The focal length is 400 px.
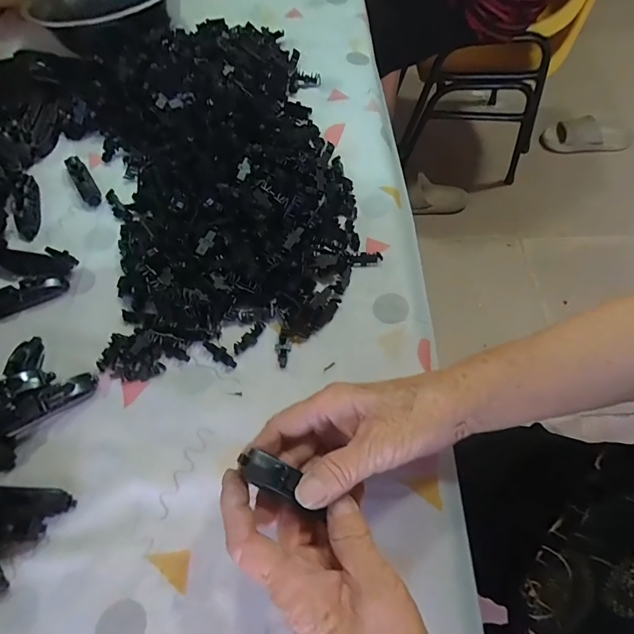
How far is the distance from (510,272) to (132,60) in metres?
0.973

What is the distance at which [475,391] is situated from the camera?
0.252 metres

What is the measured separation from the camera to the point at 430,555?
279 mm

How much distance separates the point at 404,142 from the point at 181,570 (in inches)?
42.68

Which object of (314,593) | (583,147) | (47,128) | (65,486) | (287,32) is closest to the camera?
(314,593)

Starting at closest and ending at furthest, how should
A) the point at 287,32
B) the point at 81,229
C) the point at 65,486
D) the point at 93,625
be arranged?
1. the point at 93,625
2. the point at 65,486
3. the point at 81,229
4. the point at 287,32

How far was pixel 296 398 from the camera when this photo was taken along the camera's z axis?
1.104 feet

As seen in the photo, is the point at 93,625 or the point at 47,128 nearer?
the point at 93,625

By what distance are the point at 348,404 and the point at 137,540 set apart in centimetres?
19.1

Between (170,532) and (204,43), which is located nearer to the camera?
(170,532)

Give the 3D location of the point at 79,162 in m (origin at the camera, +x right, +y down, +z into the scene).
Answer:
(-0.261, -0.170, 0.440)

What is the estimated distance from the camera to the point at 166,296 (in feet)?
1.160

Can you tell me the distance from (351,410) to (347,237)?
0.692ft

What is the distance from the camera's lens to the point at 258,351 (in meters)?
0.356

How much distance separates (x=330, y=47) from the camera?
0.531 metres

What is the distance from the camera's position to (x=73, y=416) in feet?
1.084

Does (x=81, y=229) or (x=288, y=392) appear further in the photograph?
(x=81, y=229)

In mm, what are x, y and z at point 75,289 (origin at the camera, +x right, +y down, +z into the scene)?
(-231, -26, 384)

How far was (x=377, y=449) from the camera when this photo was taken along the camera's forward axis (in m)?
0.227

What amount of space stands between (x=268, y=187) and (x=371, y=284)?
13.9 cm

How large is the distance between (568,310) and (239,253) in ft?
3.110

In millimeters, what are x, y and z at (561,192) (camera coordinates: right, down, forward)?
(908, -462, 1490)

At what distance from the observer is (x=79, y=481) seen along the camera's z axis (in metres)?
0.309
